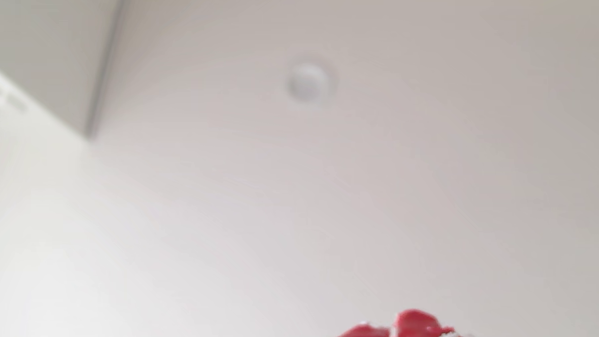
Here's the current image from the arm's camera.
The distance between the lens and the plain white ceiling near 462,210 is 1.5 m.
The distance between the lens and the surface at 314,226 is 1.5 m.
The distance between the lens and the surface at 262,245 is 1.5 m.
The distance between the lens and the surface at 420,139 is 1.5 m.
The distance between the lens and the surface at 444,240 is 1.5 m.
